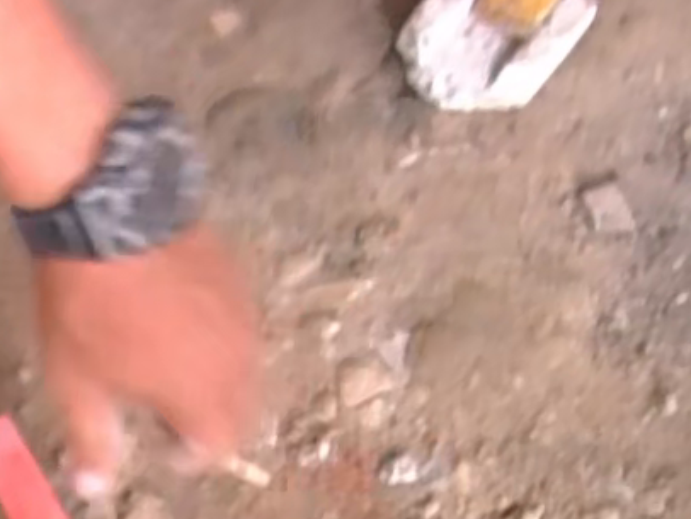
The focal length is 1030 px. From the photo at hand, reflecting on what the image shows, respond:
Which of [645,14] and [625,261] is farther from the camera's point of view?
[645,14]

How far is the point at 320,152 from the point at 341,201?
46 millimetres

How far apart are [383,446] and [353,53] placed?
32.2 cm

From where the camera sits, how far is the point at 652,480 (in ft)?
2.10

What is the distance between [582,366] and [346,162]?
21.5 centimetres

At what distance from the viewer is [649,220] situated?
744 mm

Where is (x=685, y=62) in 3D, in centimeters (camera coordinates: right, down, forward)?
(27.2, -15.9, 83.2)

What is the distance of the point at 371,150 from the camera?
2.444ft

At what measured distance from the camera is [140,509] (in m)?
0.61

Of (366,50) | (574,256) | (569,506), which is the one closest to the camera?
(569,506)

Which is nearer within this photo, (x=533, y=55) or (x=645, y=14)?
(x=533, y=55)

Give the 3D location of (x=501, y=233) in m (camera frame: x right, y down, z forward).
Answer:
(0.108, -0.018, 0.720)

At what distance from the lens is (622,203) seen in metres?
0.75

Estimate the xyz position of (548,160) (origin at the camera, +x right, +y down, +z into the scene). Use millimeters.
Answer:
(148, -72, 756)

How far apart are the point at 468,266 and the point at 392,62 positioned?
18.2 cm

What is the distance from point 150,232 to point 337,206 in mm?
361

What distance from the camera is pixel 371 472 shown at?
0.63 meters

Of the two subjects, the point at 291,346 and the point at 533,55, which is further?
the point at 533,55

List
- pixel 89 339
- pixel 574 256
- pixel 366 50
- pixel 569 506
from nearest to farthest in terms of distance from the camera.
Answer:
1. pixel 89 339
2. pixel 569 506
3. pixel 574 256
4. pixel 366 50

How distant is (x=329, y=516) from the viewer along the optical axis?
615 mm

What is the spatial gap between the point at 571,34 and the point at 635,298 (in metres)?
0.20

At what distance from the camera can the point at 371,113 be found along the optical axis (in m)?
0.76

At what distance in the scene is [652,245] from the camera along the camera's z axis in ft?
2.40
